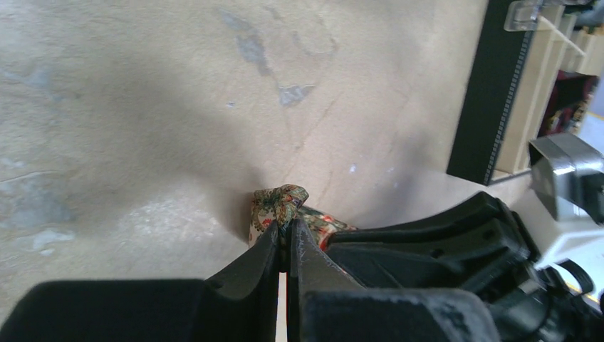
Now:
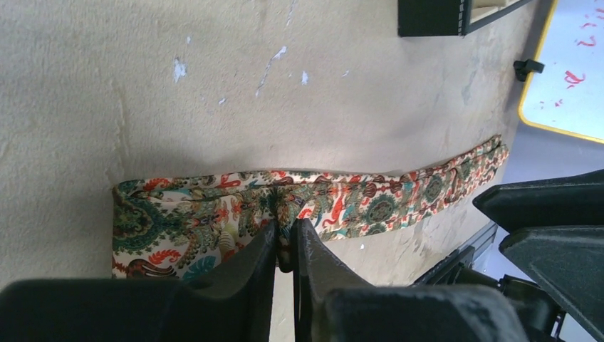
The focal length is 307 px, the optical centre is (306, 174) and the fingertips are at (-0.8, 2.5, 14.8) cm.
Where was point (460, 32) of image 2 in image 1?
[485, 183]
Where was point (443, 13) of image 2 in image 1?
[477, 169]
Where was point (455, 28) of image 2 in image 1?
[482, 180]
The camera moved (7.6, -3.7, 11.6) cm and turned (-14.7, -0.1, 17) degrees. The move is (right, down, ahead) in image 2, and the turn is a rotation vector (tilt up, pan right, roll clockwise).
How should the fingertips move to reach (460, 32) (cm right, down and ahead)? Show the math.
Match in image 1: (485, 183)
Lens distortion: small, but the shift is too small to rely on once the turn is undone
Depth by eye ≈ 19.4 cm
Right of the camera = (x - centre x) * depth / focal length = (460 - 306) * 19.4 / 307 = 9.7 cm
Down from the camera = (y - centre y) * depth / focal length = (32 - 174) * 19.4 / 307 = -9.0 cm
Offset = (right, down, depth) - fingertips = (9.7, -9.0, 19.4) - (-0.8, 2.5, 14.8) = (10.5, -11.5, 4.6) cm
Between the fingers? no
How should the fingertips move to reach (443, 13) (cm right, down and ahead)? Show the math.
Match in image 1: (477, 169)
Lens distortion: small
Corrected for the turn = (477, 169) rotated by (14.7, 0.1, -17) degrees = (466, 35)
Parallax in x = 466 - 443 = 23 px
Pixels from centre = 466 - 306 = 160 px
Depth = (focal length * move right - pixels from centre * move ahead) / parallax = (307 * 7.6 - 160 * 11.6) / 23 = (2333.2 - 1856) / 23 = 477.2 / 23 = 20.7 cm
Right of the camera = (x - centre x) * depth / focal length = (443 - 306) * 20.7 / 307 = 9.2 cm
Down from the camera = (y - centre y) * depth / focal length = (13 - 174) * 20.7 / 307 = -10.9 cm
Offset = (right, down, depth) - fingertips = (9.2, -10.9, 20.7) - (-0.8, 2.5, 14.8) = (10.0, -13.4, 5.9) cm
Between the fingers? no
